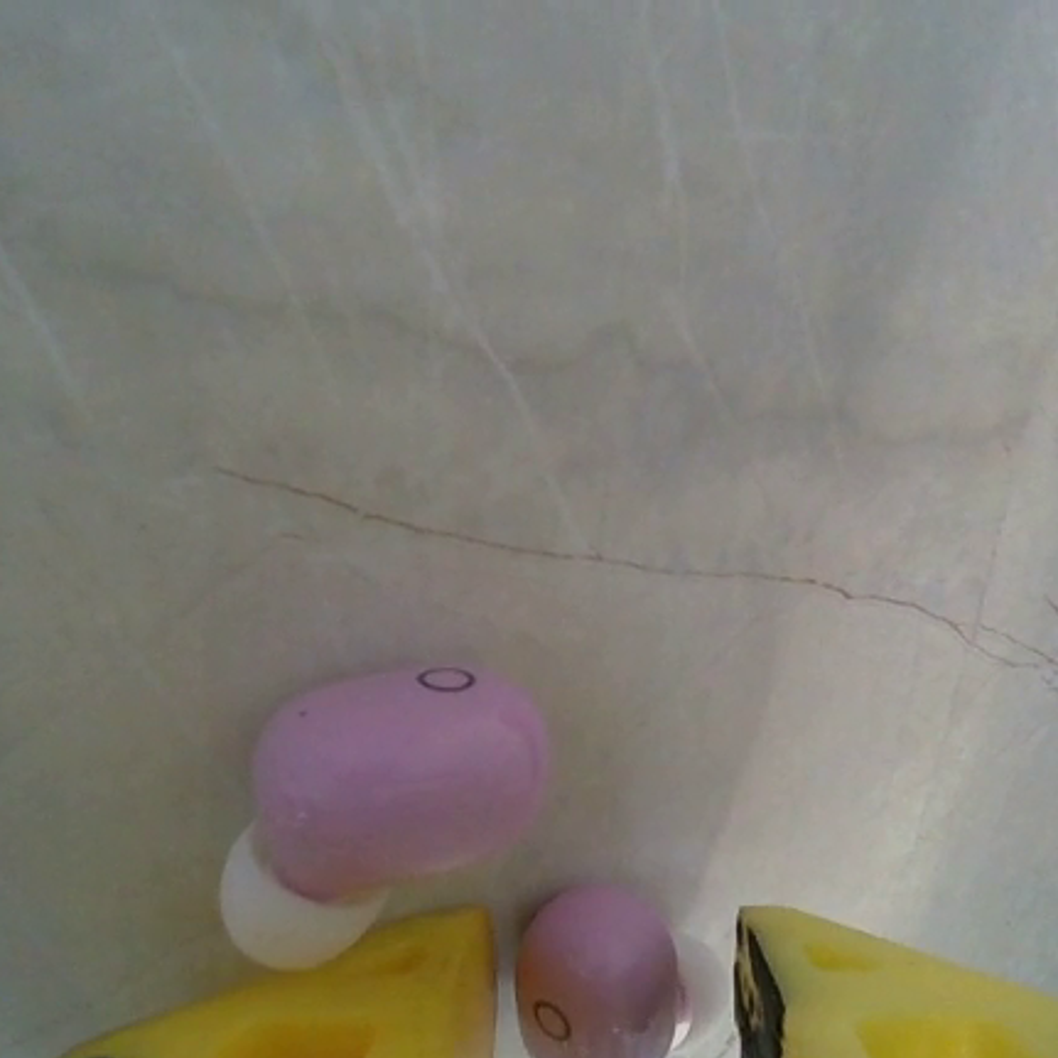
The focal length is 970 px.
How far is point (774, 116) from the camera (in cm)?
7.3
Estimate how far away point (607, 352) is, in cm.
7.4
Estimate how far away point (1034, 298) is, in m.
0.094
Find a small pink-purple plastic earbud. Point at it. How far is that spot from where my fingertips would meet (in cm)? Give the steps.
Where the fingertips would meet: at (615, 956), depth ≈ 9.3 cm
Small pink-purple plastic earbud: at (401, 774), depth ≈ 6.6 cm
Forward = object depth - fingertip depth = 6.6 - 9.3 = -2.7 cm
Right of the fingertips ≈ -1.5 cm
Down from the fingertips ≈ -2.3 cm
Total distance = √(forward² + right² + down²) = √((-2.7)² + (-1.5)² + (-2.3)²) = 3.9 cm
